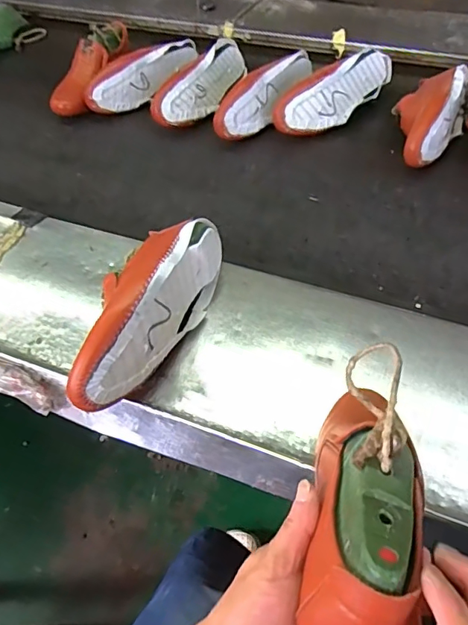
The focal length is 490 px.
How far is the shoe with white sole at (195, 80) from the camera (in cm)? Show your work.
Edges: (156, 122), (241, 53)
Physical span ≈ 21.0 cm
Apparent span = √((241 − 156)² + (122 − 53)²) = 109 px
Distance from the camera = focal length × physical span / apparent span = 490 × 21.0 / 109 = 94.4 cm
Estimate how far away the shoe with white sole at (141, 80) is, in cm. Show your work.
Edges: (106, 114), (186, 39)
Physical span ≈ 22.1 cm
Apparent span = √((186 − 106)² + (114 − 39)²) = 110 px
Distance from the camera = focal length × physical span / apparent span = 490 × 22.1 / 110 = 98.4 cm
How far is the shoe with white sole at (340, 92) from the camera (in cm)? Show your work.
Edges: (280, 131), (389, 57)
Physical span ≈ 23.8 cm
Apparent span = √((389 − 280)² + (131 − 57)²) = 132 px
Distance from the camera = focal length × physical span / apparent span = 490 × 23.8 / 132 = 88.3 cm
